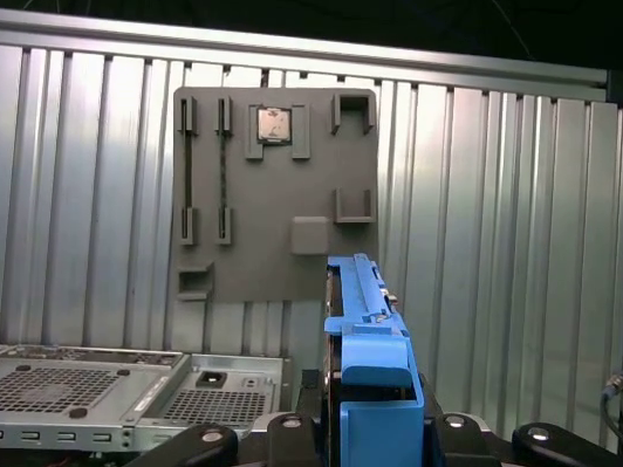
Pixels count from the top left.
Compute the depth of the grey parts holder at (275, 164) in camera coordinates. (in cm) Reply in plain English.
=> The grey parts holder at (275, 164) appears at a camera distance of 47.5 cm.
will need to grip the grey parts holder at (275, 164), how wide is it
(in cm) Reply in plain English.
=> Width-wise, the grey parts holder at (275, 164) comes in at 20.2 cm.
